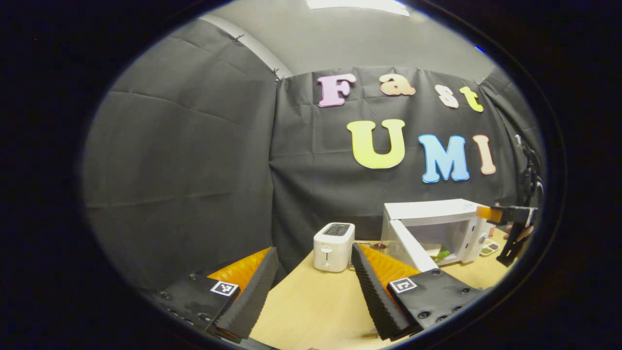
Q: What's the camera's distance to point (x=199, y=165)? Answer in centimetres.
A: 53.0 cm.
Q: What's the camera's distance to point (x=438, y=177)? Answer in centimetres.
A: 69.6 cm.
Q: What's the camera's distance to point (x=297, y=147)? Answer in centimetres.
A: 97.4 cm.
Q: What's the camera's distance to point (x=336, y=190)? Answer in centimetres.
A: 88.2 cm.
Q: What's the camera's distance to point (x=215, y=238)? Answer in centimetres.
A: 54.0 cm.
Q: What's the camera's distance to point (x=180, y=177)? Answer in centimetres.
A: 44.1 cm.
